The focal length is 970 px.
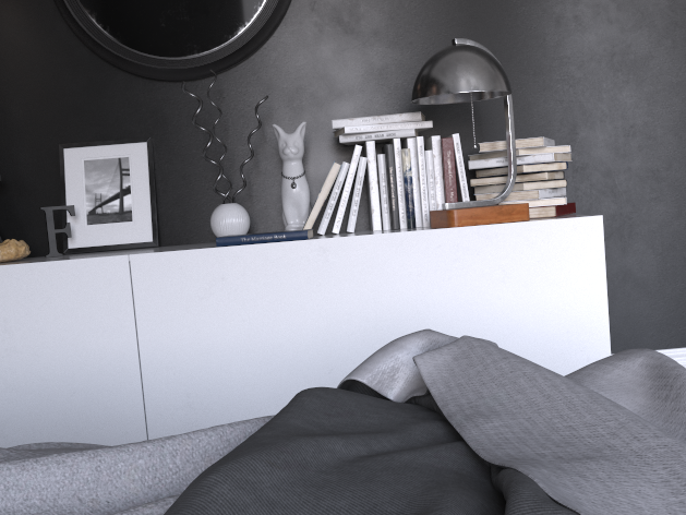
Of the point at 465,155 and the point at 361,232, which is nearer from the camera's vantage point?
the point at 361,232

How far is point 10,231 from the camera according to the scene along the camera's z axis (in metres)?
3.62

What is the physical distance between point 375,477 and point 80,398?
2229mm

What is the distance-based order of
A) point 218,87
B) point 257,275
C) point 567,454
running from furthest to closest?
point 218,87 → point 257,275 → point 567,454

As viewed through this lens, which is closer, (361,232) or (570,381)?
(570,381)

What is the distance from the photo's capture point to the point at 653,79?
11.9 feet

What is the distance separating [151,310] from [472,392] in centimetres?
190

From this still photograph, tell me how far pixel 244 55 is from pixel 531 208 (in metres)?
1.19

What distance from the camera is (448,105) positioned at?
3.63m

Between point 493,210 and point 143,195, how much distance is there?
131 centimetres

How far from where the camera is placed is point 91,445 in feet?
4.87

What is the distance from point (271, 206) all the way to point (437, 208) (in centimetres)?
67

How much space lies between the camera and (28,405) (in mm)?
3002

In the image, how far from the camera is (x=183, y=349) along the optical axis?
300 cm

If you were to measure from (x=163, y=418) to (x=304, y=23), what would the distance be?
5.06ft

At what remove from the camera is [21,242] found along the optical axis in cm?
323

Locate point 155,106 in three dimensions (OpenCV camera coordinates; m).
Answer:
(-0.69, -0.56, 3.61)

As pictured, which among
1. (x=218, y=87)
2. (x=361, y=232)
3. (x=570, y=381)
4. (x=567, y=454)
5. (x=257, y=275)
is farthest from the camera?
(x=218, y=87)

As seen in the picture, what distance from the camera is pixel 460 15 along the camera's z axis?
3609 millimetres

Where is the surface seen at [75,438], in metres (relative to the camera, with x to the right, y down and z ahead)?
(-0.83, 0.56, 3.01)

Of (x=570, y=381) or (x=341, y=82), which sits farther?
(x=341, y=82)

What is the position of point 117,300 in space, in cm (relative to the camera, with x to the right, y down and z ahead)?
(-69, 13, 299)

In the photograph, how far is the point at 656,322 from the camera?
3687 millimetres
